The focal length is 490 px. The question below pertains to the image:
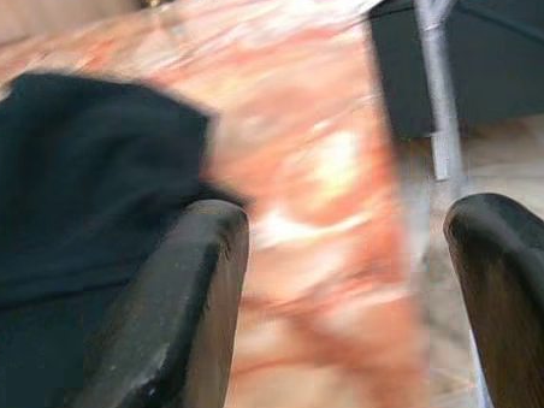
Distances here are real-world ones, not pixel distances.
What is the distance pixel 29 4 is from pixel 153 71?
2.050 ft

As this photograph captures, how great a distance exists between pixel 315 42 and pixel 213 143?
0.167 metres

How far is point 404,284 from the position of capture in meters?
0.174

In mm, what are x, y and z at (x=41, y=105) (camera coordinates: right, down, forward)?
(-112, -49, 250)

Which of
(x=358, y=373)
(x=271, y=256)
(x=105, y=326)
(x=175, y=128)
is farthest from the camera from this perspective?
(x=175, y=128)

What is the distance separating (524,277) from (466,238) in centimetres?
2.4

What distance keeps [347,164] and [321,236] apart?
52mm

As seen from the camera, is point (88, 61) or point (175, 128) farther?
point (88, 61)

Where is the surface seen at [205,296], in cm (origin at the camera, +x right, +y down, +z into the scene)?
(-0.9, 1.2, 6.7)

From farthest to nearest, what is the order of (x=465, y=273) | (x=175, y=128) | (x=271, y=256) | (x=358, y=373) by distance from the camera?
(x=175, y=128) > (x=271, y=256) > (x=358, y=373) > (x=465, y=273)

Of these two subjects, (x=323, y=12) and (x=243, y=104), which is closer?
(x=243, y=104)

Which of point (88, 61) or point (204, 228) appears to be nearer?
point (204, 228)

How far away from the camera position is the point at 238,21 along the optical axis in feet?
1.711

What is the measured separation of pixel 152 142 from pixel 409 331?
0.529ft

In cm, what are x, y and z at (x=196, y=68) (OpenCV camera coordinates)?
(-6.5, -12.0, 43.4)

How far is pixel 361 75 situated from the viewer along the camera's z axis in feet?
1.067

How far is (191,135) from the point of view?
0.274 m

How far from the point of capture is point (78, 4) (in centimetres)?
106.7

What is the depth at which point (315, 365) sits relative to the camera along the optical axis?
15.8cm

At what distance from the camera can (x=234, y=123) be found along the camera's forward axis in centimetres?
30.9

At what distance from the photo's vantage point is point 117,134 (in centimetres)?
24.8

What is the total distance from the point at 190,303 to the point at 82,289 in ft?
0.447

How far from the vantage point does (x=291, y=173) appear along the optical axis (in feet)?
0.802
